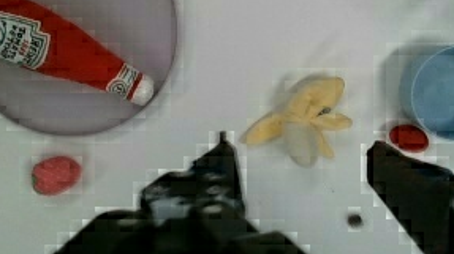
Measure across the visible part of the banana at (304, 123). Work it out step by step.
Real size ~ 8.2 cm
Opposite edges: (285, 102), (332, 154)
Size in pixels = sqrt((332 - 285)**2 + (154 - 102)**2) = 70 px
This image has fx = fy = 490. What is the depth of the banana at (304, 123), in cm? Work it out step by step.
Distance = focal length * real size / size in pixels = 490 * 8.2 / 70 = 57.4 cm
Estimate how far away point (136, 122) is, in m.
0.564
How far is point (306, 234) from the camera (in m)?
0.567
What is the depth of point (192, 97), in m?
0.562
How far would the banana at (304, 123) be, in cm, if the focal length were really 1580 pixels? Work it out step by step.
Distance = focal length * real size / size in pixels = 1580 * 8.2 / 70 = 185.1 cm
